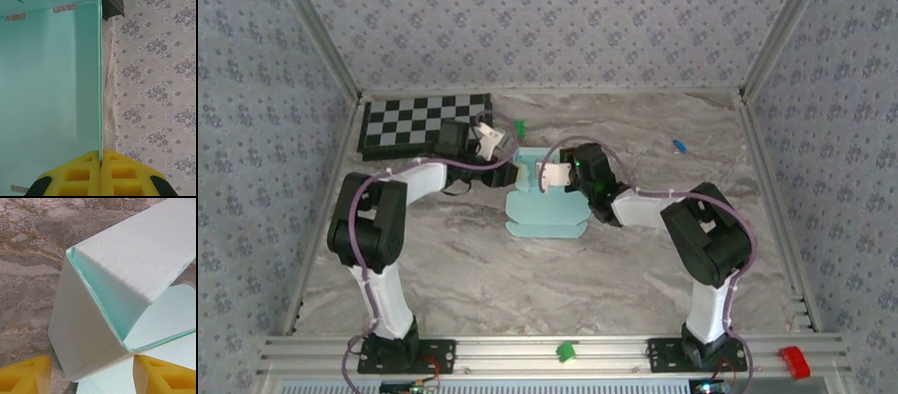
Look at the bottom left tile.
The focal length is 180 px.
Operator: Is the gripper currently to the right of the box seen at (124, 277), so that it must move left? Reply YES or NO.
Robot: NO
